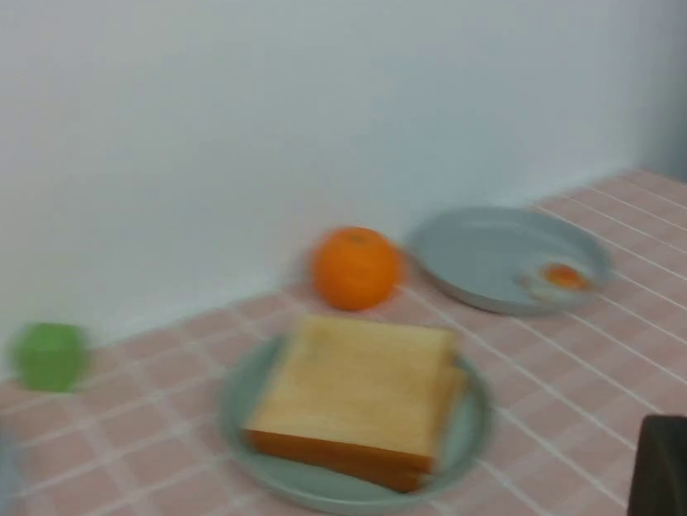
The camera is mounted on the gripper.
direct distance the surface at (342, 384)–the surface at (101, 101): 10 in
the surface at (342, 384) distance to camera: 19 in
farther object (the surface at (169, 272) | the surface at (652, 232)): the surface at (652, 232)
